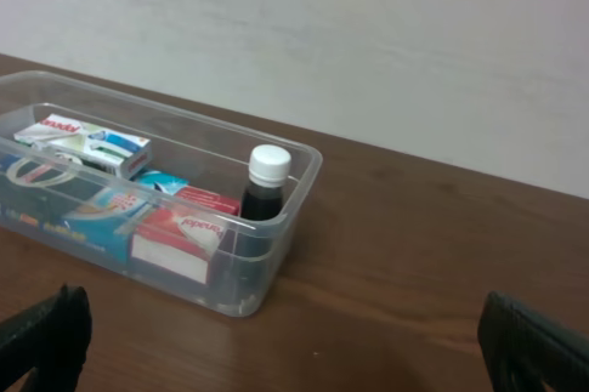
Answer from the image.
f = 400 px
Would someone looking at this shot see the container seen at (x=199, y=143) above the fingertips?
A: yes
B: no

A

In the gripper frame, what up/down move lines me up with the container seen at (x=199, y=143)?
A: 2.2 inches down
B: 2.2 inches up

A

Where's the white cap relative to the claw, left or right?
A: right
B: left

B

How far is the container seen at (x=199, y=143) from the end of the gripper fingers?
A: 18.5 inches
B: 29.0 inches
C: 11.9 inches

C

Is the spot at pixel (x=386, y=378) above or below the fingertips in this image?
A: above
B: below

B

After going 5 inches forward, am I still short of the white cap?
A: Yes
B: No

A

